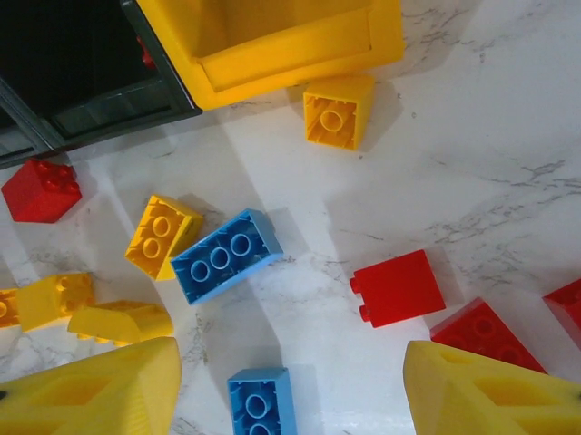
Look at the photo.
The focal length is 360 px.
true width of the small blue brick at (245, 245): 34 mm
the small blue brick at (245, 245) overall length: 67 mm
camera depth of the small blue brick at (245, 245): 216 mm
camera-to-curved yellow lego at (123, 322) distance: 223 mm
